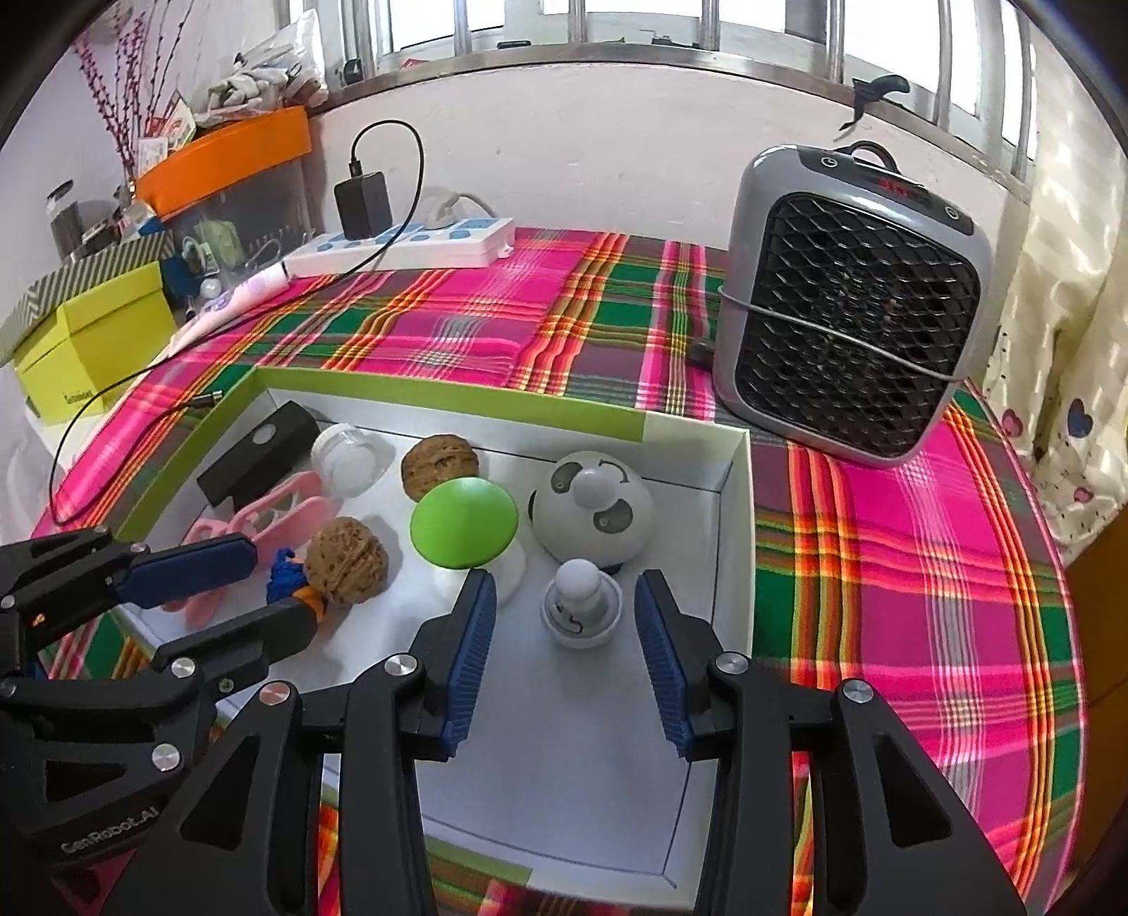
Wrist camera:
> Set the gripper width for the round panda-faced toy: how wide is it?
4.1 centimeters
> How much is the distance from the grey fan heater seen at (851, 325) to the round panda-faced toy seen at (593, 510)?
12.3 centimeters
> For this image, determine the depth of the round panda-faced toy.
14.1 centimeters
